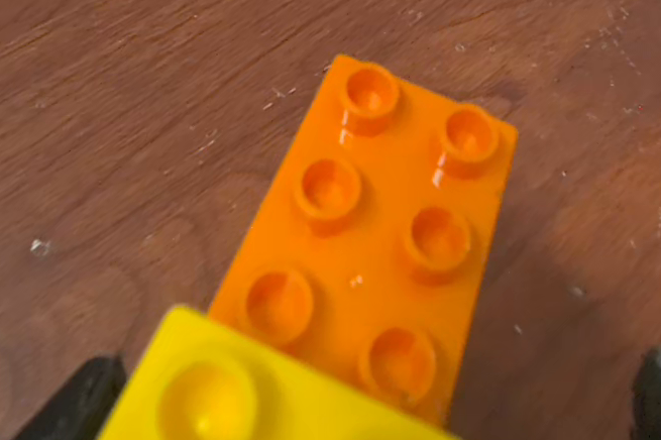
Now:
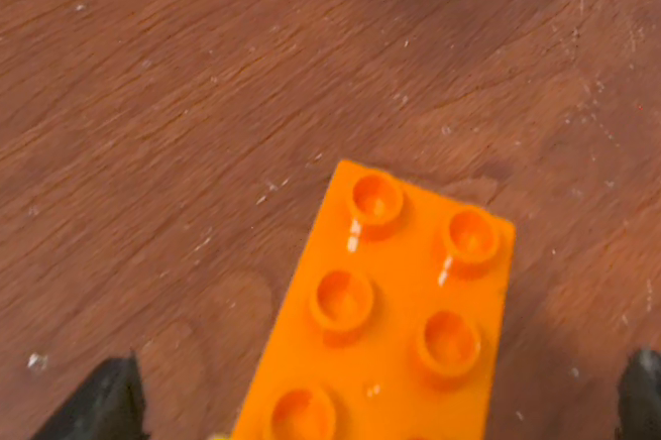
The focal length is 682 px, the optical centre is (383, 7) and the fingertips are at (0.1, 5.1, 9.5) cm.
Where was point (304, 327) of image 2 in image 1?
[288, 213]
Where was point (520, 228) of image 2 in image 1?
[525, 139]
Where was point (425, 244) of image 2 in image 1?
[420, 141]
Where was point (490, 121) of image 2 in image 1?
[507, 42]
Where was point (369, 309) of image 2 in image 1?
[357, 200]
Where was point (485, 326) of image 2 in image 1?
[477, 226]
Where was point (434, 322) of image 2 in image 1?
[423, 217]
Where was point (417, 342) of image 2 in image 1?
[404, 236]
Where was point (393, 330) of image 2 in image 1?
[380, 222]
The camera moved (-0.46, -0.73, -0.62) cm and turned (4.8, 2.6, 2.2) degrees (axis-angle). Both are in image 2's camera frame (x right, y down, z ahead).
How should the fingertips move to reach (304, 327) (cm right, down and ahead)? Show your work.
Match in image 1: (288, 213)
Lens distortion: small, but non-square pixels can throw off triangulation
Estimated depth ≈ 8.5 cm
Right of the camera ≈ -1.0 cm
Down from the camera ≈ 3.7 cm
From the fingertips = (right, down, depth) - fingertips = (-1.0, 3.7, 8.5) - (0.1, 5.1, 9.5) = (-1.1, -1.4, -1.0) cm
Is that point where the fingertips would close? maybe
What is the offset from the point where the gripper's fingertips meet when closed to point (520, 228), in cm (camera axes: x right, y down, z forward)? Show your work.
Match in image 1: (525, 139)
Lens distortion: small, but non-square pixels can throw off triangulation
Estimated depth ≈ 18.5 cm
Right of the camera ≈ 3.7 cm
Down from the camera ≈ 5.6 cm
From the fingertips = (right, down, depth) - fingertips = (3.7, 5.6, 18.5) - (0.1, 5.1, 9.5) = (3.6, 0.5, 9.0) cm
Is that point where the fingertips would close? no
